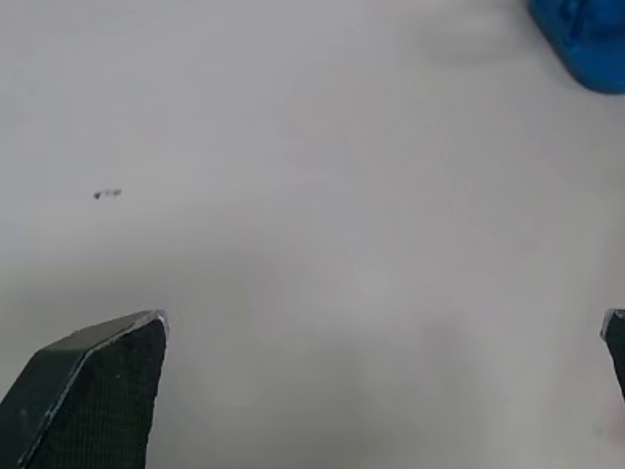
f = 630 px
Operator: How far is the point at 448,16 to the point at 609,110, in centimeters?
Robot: Between the point at 448,16 and the point at 609,110, the distance is 8 cm.
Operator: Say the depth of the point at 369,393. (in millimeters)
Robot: Seen from the camera, the point at 369,393 lies at a depth of 158 mm.
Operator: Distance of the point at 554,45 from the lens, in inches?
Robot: Looking through the camera, the point at 554,45 is about 10 in away.
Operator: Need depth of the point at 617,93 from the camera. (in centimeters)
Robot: The point at 617,93 appears at a camera distance of 23 cm.
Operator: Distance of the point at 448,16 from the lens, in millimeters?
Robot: Looking through the camera, the point at 448,16 is about 270 mm away.
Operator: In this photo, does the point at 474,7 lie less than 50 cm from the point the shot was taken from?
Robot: Yes.
